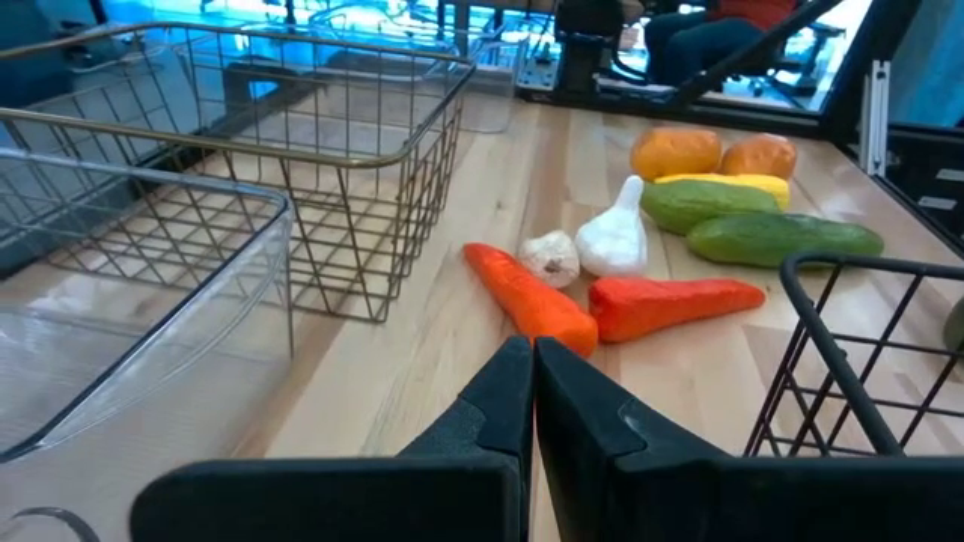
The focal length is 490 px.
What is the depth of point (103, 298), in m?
0.312
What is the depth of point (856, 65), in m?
0.647
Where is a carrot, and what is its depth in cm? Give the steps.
Location: (526, 295)
Endpoints: (511, 321), (541, 280)
Apparent size = √((541 − 511)² + (321 − 280)²) = 51 px
Real size ≈ 3.2 cm
Depth = focal length × real size / apparent size = 490 × 3.2 / 51 = 30.7 cm
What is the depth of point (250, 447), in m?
0.237
